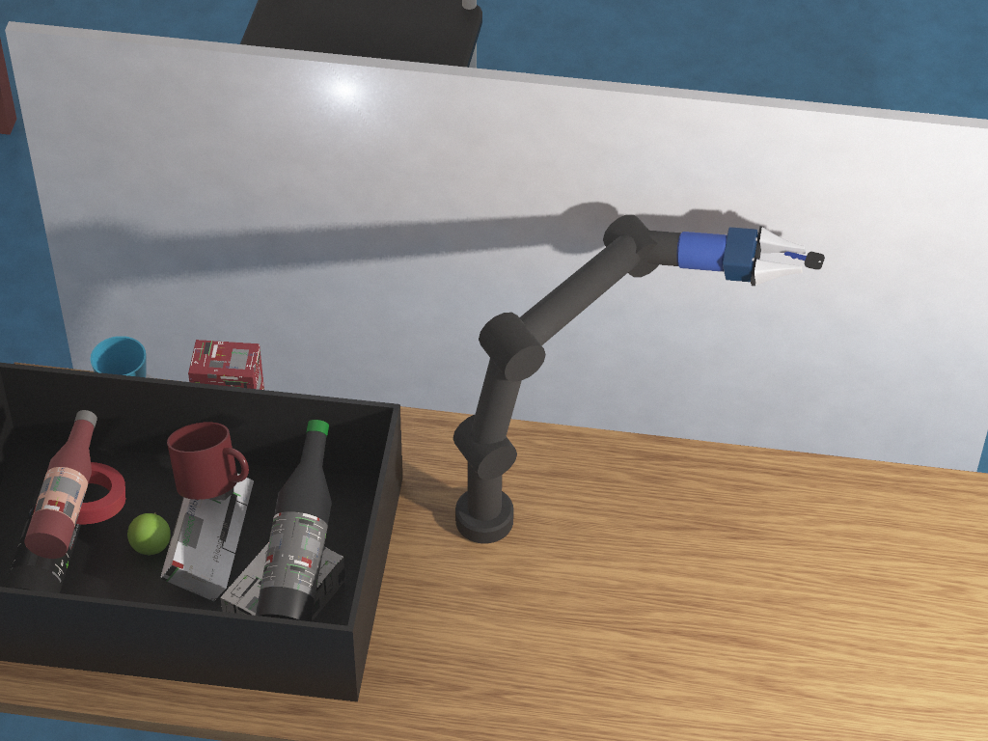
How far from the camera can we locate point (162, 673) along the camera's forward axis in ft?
10.316

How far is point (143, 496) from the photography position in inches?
132.44

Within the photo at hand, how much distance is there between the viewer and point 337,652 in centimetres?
304.7

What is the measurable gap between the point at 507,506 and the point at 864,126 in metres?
0.752

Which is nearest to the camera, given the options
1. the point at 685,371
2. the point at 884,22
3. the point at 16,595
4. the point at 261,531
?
the point at 16,595

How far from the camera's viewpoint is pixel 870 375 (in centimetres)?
364.4

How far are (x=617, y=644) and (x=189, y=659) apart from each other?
598mm

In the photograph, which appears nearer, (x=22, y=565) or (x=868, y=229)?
(x=22, y=565)

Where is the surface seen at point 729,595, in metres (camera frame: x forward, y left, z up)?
(3.256, -0.339, -0.324)

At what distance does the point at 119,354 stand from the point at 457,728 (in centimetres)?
81.1

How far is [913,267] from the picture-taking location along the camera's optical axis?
3.449m

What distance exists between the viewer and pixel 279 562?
10.167ft

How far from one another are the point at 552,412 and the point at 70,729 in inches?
38.74

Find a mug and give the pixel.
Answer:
(205, 460)

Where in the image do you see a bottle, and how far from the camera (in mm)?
[297, 535], 3114 mm

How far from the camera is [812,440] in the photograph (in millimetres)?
3783

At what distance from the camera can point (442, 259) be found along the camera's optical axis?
3.583 m

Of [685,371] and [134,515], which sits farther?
[685,371]

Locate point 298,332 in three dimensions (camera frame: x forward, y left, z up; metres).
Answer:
(3.764, 0.325, 0.063)
